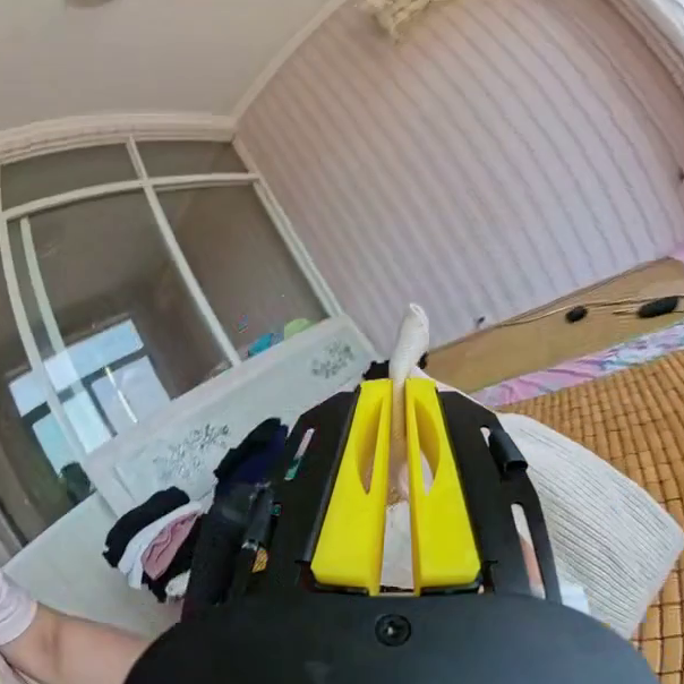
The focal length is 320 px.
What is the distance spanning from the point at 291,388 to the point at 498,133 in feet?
6.611

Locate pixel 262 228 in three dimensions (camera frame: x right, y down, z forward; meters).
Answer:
(-0.664, -0.925, 2.519)

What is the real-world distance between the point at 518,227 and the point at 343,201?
123.4cm

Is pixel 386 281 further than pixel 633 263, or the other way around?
pixel 386 281

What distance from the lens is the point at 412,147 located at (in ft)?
6.085

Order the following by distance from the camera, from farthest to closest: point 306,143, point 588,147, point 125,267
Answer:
point 306,143 > point 125,267 > point 588,147

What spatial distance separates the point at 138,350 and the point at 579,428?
6.697 ft

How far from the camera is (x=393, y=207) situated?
2.058 m

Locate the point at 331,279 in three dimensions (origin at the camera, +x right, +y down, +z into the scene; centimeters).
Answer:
(-9.3, -49.7, 251.8)

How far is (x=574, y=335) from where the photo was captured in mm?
1021

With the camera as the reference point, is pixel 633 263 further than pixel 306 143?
No

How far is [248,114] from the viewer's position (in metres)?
2.504

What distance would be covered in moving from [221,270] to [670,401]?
2.389 metres

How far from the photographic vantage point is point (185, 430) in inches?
60.12

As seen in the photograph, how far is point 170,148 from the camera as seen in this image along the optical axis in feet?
7.338

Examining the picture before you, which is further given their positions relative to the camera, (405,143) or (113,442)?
(405,143)

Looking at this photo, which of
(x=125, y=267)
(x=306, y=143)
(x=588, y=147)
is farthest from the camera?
(x=306, y=143)

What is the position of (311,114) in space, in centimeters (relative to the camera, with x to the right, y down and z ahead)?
(-29.4, -176.2, 217.6)

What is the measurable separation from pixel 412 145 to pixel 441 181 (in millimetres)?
320

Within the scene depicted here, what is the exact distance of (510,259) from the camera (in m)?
1.719

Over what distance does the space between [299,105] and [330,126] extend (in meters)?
0.395

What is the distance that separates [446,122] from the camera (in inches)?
66.39

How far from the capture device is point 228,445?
1602mm
